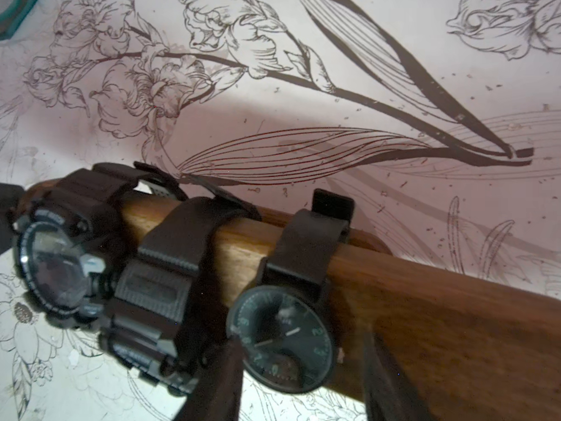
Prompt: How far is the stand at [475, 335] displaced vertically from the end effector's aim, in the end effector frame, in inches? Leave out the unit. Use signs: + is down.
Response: -0.4

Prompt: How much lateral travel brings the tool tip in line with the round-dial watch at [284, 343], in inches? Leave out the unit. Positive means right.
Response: -0.3

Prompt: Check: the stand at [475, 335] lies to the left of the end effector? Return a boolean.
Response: False

